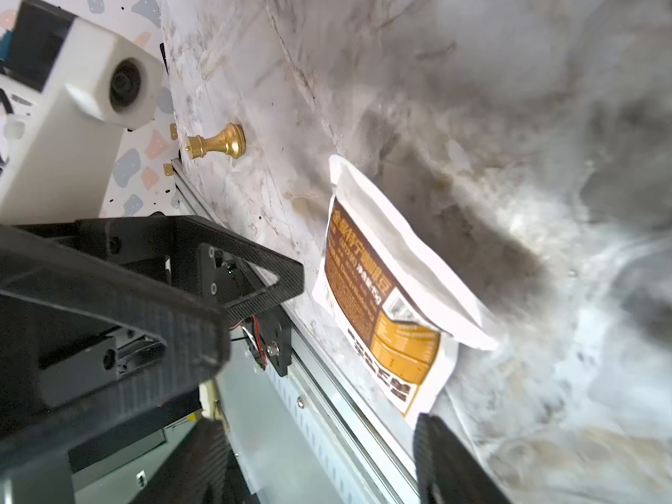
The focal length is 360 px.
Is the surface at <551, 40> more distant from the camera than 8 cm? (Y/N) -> Y.
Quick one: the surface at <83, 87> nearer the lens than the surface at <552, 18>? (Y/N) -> N.
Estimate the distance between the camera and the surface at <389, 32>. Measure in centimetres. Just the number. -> 14.7
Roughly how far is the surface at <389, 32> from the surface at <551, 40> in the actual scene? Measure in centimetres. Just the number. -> 6.6
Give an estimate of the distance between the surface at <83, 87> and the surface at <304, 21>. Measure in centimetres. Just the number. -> 12.0
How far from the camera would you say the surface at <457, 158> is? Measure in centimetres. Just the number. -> 13.7
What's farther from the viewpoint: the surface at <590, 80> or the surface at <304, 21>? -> surface at <304, 21>
